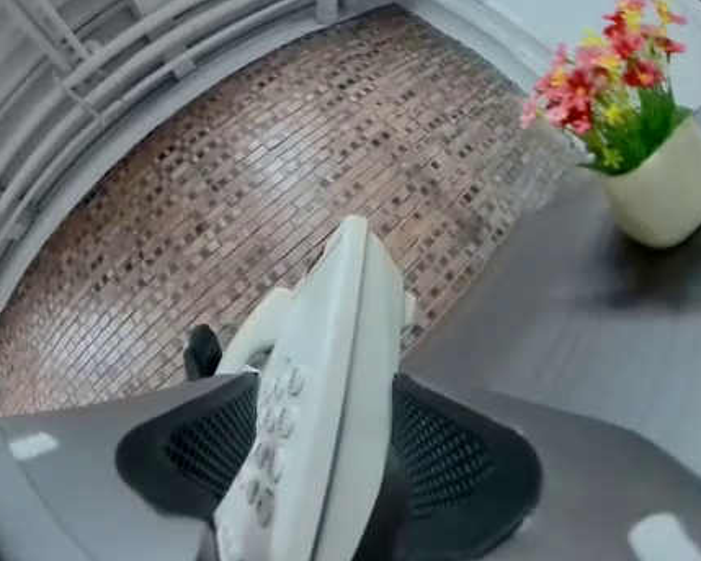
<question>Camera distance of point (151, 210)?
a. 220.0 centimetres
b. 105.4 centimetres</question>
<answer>b. 105.4 centimetres</answer>
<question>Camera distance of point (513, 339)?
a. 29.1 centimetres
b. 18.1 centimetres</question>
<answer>a. 29.1 centimetres</answer>
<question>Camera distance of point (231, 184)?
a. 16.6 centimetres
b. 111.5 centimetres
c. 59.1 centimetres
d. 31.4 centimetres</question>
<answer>b. 111.5 centimetres</answer>
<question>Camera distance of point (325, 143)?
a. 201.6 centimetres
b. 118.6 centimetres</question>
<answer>b. 118.6 centimetres</answer>
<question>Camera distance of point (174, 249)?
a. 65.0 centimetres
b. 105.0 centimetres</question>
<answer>b. 105.0 centimetres</answer>
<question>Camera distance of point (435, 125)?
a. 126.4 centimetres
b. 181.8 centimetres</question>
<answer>a. 126.4 centimetres</answer>
